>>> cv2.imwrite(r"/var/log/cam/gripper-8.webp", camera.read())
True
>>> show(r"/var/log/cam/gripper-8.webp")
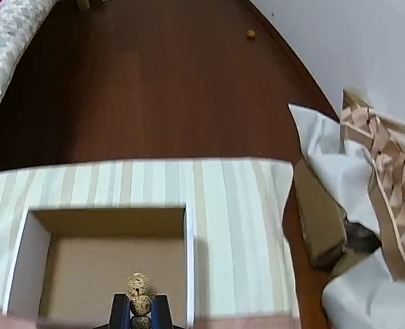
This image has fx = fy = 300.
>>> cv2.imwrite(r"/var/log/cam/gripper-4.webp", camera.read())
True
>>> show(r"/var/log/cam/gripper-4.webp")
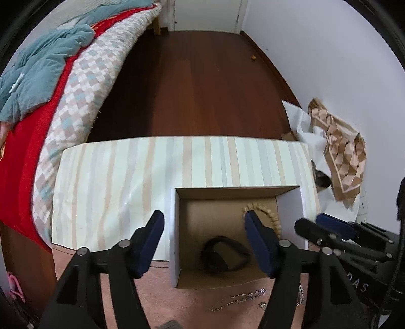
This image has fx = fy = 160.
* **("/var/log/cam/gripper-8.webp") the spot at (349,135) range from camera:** 77.2 cm
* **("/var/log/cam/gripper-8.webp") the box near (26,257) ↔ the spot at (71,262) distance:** 6.2 cm
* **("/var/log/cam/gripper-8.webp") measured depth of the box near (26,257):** 26.5 cm
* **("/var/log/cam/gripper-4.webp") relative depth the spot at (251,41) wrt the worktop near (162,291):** 110.3 cm
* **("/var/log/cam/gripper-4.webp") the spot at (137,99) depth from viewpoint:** 86.6 cm
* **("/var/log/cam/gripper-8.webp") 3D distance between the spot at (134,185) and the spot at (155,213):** 10.2 cm
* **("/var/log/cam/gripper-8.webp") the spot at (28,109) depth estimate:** 115.0 cm
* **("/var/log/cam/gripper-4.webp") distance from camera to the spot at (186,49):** 113.9 cm
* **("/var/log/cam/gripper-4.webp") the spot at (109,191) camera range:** 23.4 cm
